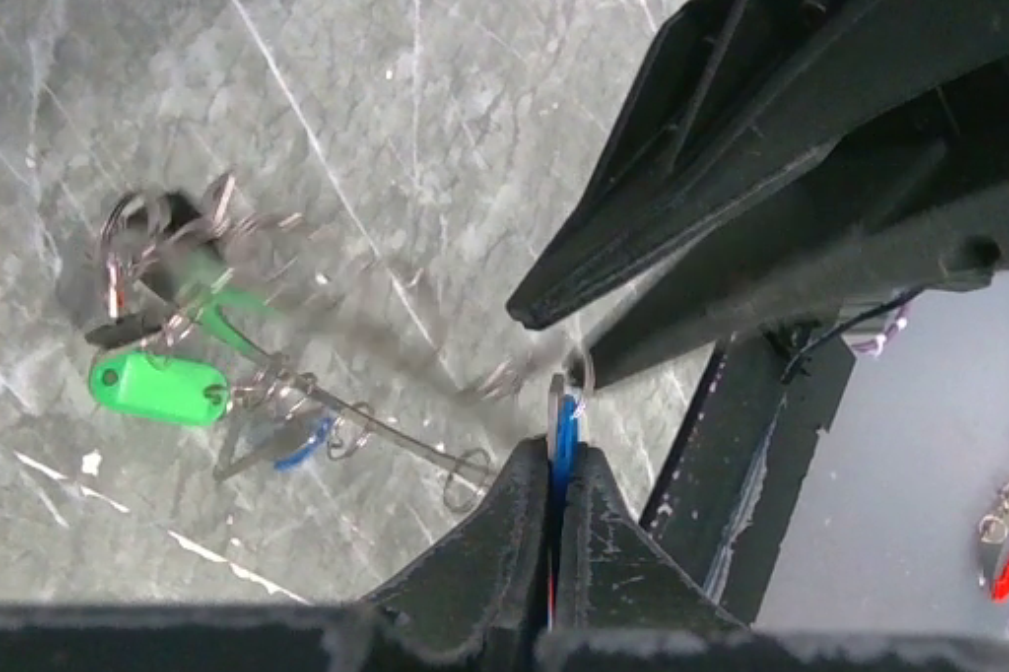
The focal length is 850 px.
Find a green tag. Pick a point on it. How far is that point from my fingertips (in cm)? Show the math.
Where the fingertips would meet: pixel (567, 460), depth ≈ 14.9 cm
Green tag: pixel (158, 387), depth ≈ 31.0 cm
Ahead = object depth − fingertip depth = 31.0 − 14.9 = 16.1 cm
Right of the fingertips ≈ -15.6 cm
Down from the fingertips ≈ -0.8 cm
Total distance = √(ahead² + right² + down²) = √(16.1² + (-15.6)² + (-0.8)²) = 22.4 cm
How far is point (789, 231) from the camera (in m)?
0.16
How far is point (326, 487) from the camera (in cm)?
35.8
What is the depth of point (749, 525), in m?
0.54
